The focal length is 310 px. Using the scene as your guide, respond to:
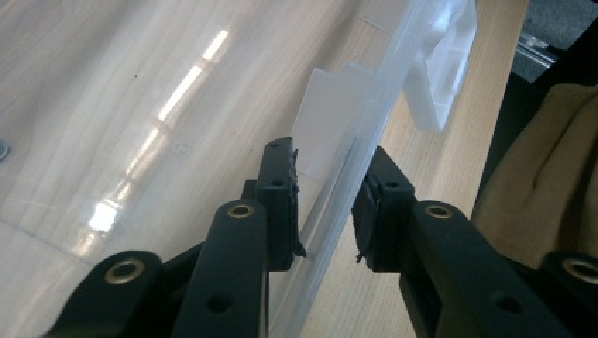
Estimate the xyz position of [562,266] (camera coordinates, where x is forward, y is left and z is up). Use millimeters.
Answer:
(62, -53, -20)

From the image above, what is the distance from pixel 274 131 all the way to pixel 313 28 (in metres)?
0.081

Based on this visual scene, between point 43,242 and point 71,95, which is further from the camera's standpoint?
point 71,95

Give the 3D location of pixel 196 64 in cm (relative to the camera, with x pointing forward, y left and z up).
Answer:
(18.7, 6.3, 6.4)

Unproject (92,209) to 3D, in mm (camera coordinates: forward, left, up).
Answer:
(156, 106, -21)

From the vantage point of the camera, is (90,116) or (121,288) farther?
(90,116)

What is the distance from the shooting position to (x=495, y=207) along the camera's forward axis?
23.9 centimetres

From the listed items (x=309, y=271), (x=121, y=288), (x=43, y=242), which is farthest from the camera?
(x=43, y=242)

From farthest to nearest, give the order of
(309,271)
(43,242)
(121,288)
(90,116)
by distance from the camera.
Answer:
(90,116) → (43,242) → (309,271) → (121,288)

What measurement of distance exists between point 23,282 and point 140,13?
16.1 centimetres

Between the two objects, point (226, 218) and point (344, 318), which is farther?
point (344, 318)

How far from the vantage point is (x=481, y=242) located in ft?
0.211

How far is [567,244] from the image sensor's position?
0.213 metres

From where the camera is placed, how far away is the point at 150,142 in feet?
0.556

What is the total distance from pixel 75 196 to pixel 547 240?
0.996 feet

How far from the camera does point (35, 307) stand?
0.462ft

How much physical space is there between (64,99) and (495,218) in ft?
0.991

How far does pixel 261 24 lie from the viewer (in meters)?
0.201

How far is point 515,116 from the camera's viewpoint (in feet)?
0.942

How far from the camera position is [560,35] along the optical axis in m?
1.151

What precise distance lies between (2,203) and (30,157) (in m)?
0.026

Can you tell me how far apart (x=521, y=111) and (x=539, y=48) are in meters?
1.118

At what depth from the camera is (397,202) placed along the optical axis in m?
0.082
